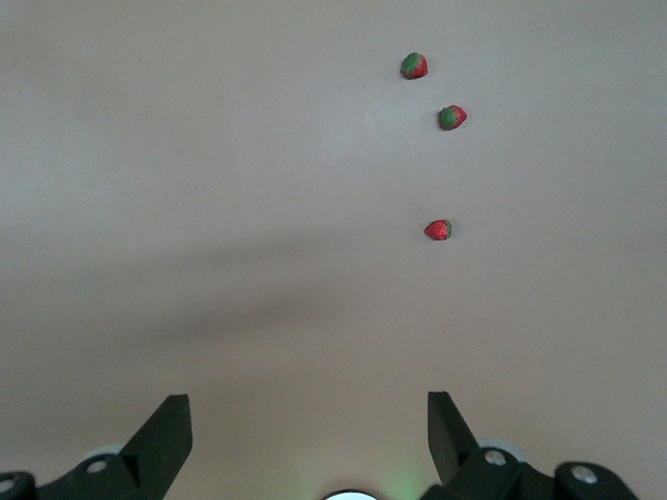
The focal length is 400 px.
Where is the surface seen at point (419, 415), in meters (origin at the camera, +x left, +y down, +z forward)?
(-0.140, 0.275, 0.676)

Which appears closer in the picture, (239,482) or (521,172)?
(521,172)

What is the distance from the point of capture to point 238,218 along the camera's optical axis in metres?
0.61

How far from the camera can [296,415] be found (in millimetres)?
676

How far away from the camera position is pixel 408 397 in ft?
2.20

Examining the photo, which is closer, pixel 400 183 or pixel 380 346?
pixel 400 183

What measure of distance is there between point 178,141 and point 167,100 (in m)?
0.06

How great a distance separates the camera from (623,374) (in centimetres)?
66.3

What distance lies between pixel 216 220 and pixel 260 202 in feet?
0.24

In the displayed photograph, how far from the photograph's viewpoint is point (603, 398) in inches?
26.43

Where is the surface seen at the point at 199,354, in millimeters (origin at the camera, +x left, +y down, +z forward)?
(222, 168, 655)

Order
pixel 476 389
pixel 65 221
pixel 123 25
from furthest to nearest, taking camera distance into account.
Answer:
1. pixel 476 389
2. pixel 65 221
3. pixel 123 25

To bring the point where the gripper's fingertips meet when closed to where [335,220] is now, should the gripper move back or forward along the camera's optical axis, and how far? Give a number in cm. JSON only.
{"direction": "forward", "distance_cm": 44.9}

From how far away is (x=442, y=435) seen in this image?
0.13m

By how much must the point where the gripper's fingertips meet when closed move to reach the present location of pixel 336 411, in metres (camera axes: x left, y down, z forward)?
(-0.011, 0.209, 0.511)

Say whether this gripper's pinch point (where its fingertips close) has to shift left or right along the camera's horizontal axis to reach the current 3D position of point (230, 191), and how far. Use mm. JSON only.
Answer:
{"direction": "left", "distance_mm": 147}

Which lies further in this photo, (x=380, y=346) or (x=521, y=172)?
(x=380, y=346)

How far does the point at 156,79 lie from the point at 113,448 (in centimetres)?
61.5

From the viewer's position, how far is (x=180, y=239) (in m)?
0.62

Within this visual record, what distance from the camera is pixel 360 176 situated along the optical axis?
0.60 m

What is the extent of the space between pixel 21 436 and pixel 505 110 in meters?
0.94

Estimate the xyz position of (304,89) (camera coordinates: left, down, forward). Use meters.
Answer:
(0.045, -0.233, 0.576)

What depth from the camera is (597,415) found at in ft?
2.22

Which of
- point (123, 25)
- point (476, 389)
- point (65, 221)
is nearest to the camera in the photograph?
point (123, 25)

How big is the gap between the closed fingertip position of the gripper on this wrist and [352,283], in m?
0.47

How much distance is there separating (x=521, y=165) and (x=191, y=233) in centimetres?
50.8

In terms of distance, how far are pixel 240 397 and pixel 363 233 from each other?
1.118ft
